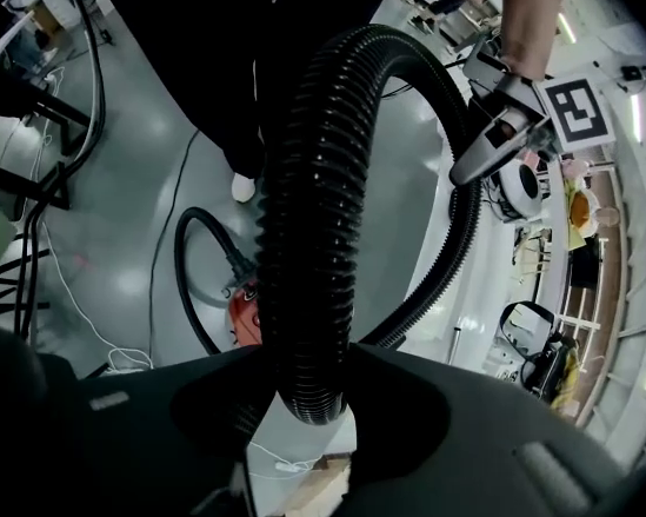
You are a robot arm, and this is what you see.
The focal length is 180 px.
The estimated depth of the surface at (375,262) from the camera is 94.6 centimetres.
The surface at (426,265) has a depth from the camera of 122.0 centimetres.
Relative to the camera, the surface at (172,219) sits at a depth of 63.3 centimetres.
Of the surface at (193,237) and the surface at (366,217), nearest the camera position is the surface at (193,237).
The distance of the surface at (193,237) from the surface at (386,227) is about 96.3 centimetres.
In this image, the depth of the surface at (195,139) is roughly 62.6 centimetres.
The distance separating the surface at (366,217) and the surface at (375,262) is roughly 24.3 centimetres.
